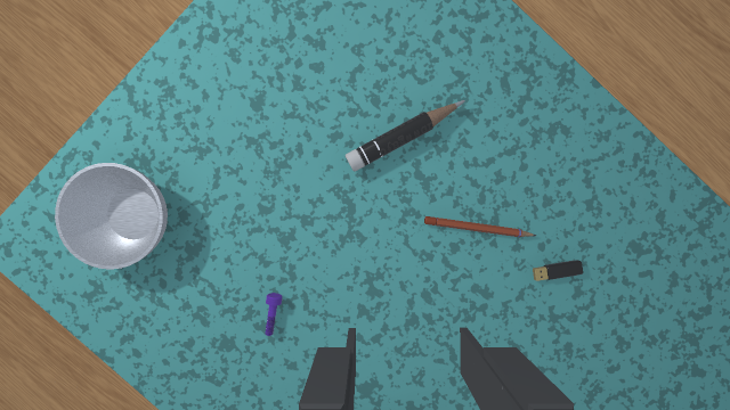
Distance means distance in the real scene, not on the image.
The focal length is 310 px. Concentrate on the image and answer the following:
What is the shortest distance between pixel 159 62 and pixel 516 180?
1.219 ft

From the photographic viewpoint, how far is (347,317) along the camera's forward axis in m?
0.312

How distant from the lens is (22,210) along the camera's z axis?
1.005 feet

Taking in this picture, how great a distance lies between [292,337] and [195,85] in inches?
10.55

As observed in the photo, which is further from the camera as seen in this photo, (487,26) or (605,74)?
(605,74)

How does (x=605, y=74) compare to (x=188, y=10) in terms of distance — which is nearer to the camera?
(x=188, y=10)

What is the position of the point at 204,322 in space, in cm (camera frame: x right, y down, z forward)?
(-16.1, 11.8, 31.1)

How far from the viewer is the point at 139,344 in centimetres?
31.1

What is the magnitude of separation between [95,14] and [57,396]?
59.37 inches

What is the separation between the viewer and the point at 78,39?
1.194 m

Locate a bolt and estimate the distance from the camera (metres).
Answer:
(272,311), 0.300 metres

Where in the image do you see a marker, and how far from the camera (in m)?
(398, 137), 0.289 m

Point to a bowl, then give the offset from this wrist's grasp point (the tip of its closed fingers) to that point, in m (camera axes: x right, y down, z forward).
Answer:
[110, 215], offset (-0.271, -0.063, 0.146)

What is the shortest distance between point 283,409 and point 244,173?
0.792ft

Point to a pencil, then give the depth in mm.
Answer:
(476,227), 303 mm

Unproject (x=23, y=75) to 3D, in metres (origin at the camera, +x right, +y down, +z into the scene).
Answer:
(-1.318, -0.499, 1.196)

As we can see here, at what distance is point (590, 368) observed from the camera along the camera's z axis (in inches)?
12.43

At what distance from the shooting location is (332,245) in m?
0.310

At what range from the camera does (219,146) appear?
306 mm

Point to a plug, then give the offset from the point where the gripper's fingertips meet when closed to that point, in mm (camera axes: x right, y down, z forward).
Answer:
(558,270), offset (168, -10, 146)

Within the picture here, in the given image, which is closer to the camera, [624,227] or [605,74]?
[624,227]

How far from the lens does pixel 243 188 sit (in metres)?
0.308
